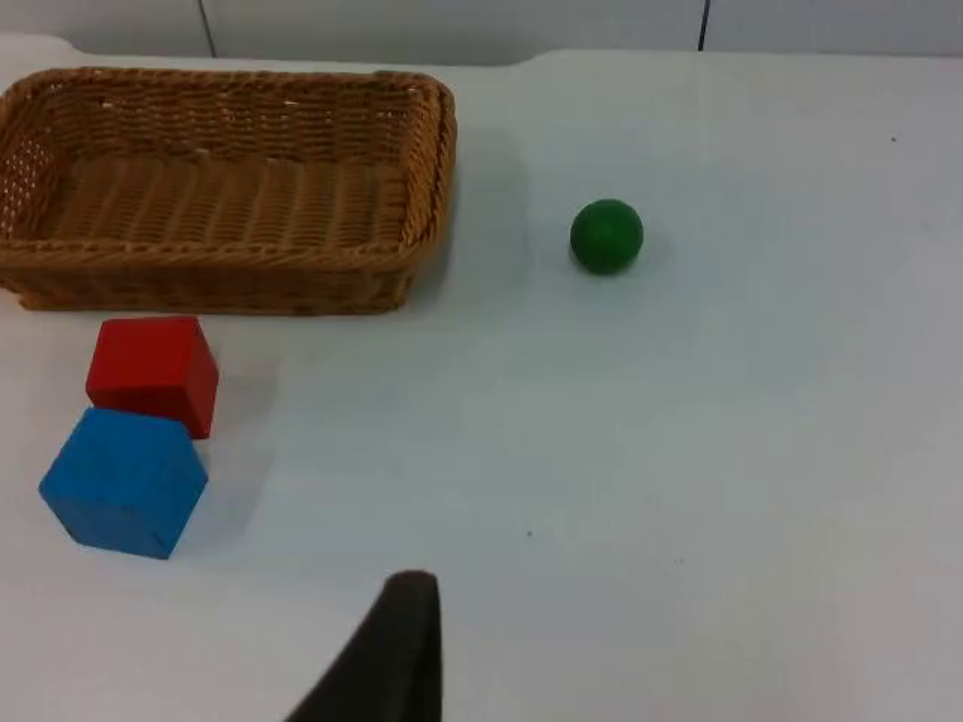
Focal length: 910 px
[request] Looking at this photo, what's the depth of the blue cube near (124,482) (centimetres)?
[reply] About 41.5 centimetres.
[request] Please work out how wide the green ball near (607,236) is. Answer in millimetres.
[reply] About 44 millimetres.
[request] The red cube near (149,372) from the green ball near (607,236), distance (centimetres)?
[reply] About 26.5 centimetres.
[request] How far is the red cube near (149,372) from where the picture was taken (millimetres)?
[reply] About 459 millimetres.
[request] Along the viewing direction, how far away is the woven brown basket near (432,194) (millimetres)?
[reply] About 524 millimetres.
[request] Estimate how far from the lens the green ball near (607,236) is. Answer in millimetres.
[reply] About 540 millimetres.
